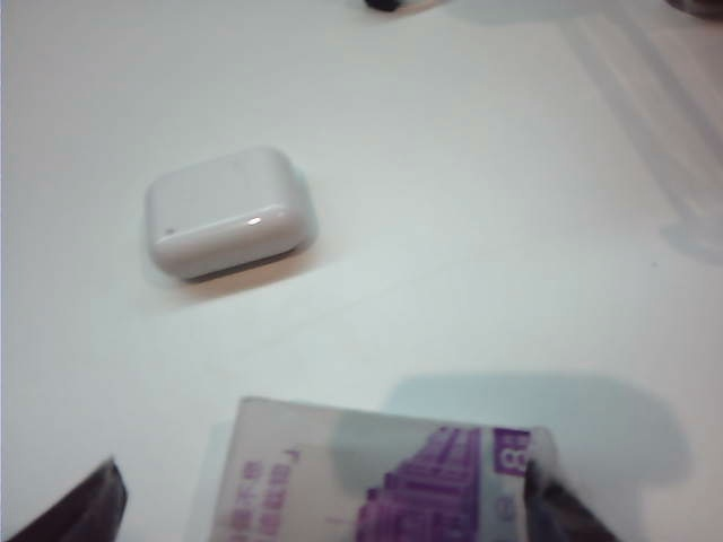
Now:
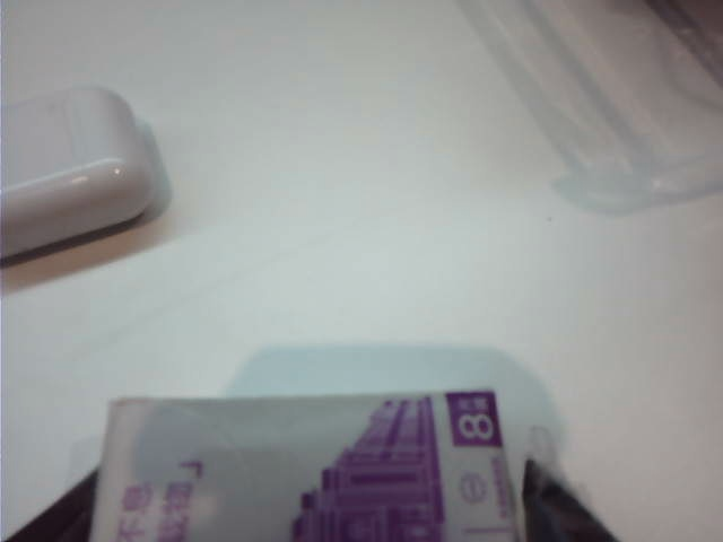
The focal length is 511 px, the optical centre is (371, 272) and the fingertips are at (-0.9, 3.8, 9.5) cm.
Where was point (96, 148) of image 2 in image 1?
[266, 196]
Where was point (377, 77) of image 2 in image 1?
[500, 125]
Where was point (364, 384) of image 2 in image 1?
[475, 409]
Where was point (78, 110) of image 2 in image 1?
[253, 165]
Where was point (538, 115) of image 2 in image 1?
[651, 163]
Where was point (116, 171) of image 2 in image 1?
[280, 214]
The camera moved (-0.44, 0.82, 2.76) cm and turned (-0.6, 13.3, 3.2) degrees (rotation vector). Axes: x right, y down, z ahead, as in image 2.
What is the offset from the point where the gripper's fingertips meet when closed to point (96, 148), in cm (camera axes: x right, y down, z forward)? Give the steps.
Match in image 1: (266, 196)
Lens distortion: small
Corrected for the turn = (266, 196) rotated by (0.6, -13.3, -3.2) degrees = (129, 194)
Parallax in y = 194 - 148 = 46 px
Pixels from centre = 194 - 272 = -78 px
Depth = (focal length * move down - pixels from centre * move ahead) / parallax = (511 * 0.82 - (-78) * 2.76) / 46 = (419.02 - (-215.28)) / 46 = 634.3 / 46 = 13.8 cm
Right of the camera = (x - centre x) * depth / focal length = (96 - 371) * 13.8 / 511 = -7.4 cm
Down from the camera = (y - centre y) * depth / focal length = (148 - 272) * 13.8 / 511 = -3.3 cm
Offset = (right, down, depth) - fingertips = (-7.4, -3.3, 13.8) - (-0.9, 3.8, 9.5) = (-6.5, -7.1, 4.3) cm
Between the fingers? no
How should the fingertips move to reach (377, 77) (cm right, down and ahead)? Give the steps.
Match in image 1: (500, 125)
Lens distortion: small
Corrected for the turn = (500, 125) rotated by (0.6, -13.3, -3.2) degrees = (371, 120)
Parallax in y = 120 - 77 = 43 px
Pixels from centre = 120 - 272 = -152 px
Depth = (focal length * move down - pixels from centre * move ahead) / parallax = (511 * 0.82 - (-152) * 2.76) / 43 = (419.02 - (-419.52)) / 43 = 838.54 / 43 = 19.5 cm
Right of the camera = (x - centre x) * depth / focal length = (377 - 371) * 19.5 / 511 = 0.2 cm
Down from the camera = (y - centre y) * depth / focal length = (77 - 272) * 19.5 / 511 = -7.4 cm
Offset = (right, down, depth) - fingertips = (0.2, -7.4, 19.5) - (-0.9, 3.8, 9.5) = (1.1, -11.2, 10.0) cm
Between the fingers? no
